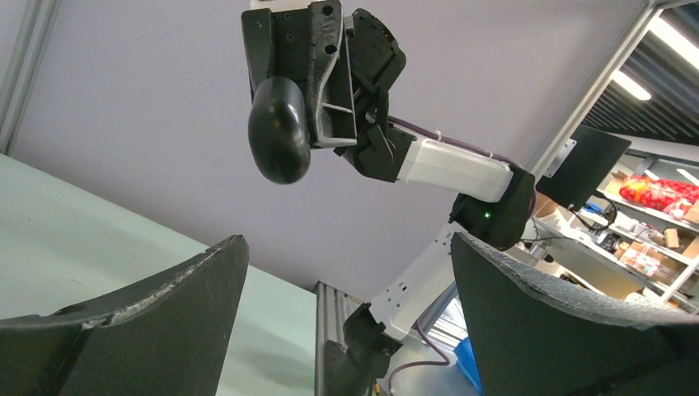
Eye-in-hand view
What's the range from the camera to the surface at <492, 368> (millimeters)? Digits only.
106
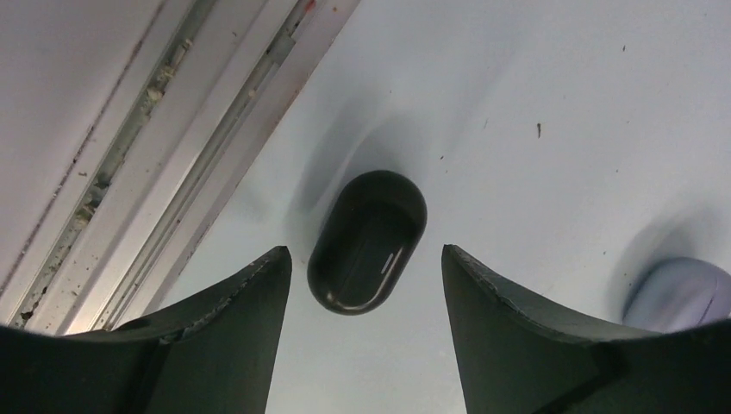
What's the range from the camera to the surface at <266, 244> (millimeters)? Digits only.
167
